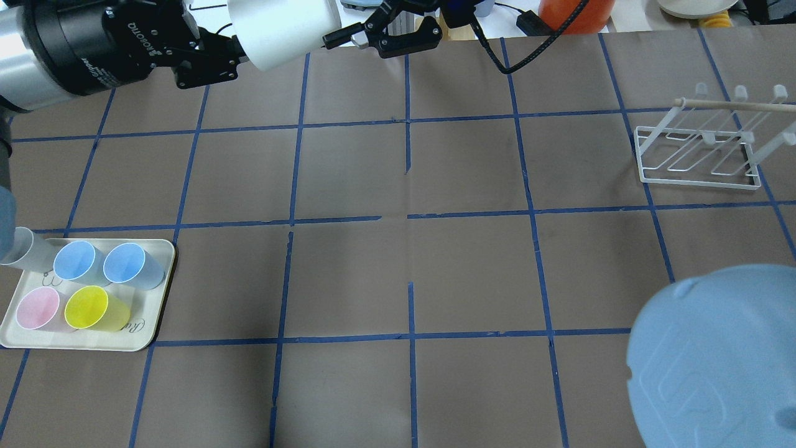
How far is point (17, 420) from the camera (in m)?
0.763
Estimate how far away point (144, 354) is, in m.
0.799
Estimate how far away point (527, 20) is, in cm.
116.5
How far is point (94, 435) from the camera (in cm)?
74.4
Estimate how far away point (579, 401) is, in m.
0.726
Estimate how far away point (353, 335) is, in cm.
79.2
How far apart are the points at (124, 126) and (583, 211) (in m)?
1.054
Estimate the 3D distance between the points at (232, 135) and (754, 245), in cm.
109.7
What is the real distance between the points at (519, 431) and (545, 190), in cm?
46.0
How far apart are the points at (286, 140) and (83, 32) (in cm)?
64.8
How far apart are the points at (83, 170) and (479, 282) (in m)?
0.915
